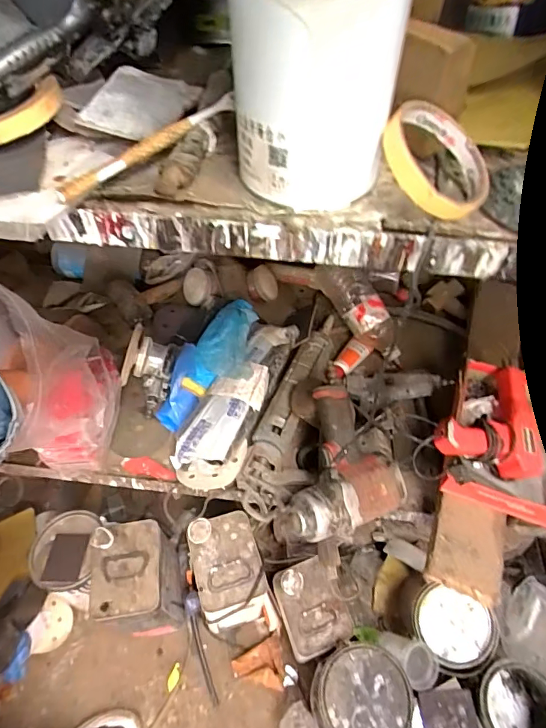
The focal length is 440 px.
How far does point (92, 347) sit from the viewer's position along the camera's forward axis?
0.692 meters

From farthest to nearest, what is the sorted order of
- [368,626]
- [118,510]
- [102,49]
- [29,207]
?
1. [118,510]
2. [368,626]
3. [102,49]
4. [29,207]

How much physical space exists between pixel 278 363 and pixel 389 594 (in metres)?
0.650

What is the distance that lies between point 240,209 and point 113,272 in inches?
28.07

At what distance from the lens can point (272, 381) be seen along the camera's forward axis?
782mm

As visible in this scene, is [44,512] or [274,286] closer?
[274,286]

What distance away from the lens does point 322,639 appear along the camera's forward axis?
2.868 ft

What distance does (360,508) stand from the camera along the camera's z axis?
1.911 ft

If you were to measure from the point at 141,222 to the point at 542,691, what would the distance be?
1.128 meters

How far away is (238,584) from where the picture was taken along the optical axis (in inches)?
32.04

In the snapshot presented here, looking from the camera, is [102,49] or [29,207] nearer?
[29,207]

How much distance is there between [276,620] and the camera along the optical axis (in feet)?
3.303

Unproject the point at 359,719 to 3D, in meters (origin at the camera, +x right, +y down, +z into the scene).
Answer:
(0.149, 0.614, 0.770)

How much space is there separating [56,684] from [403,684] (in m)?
0.729

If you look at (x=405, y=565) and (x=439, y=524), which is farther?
(x=405, y=565)

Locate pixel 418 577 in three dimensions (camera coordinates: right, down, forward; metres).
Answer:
(0.333, 0.488, 1.016)

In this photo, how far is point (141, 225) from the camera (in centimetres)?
32.5

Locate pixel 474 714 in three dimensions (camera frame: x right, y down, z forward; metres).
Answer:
(0.368, 0.640, 0.813)

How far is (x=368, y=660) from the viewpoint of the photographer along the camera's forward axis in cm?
81.7

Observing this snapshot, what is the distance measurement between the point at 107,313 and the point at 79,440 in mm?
377

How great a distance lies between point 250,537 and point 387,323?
488mm

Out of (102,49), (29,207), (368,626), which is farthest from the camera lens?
(368,626)

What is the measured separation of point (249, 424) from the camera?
0.713 meters
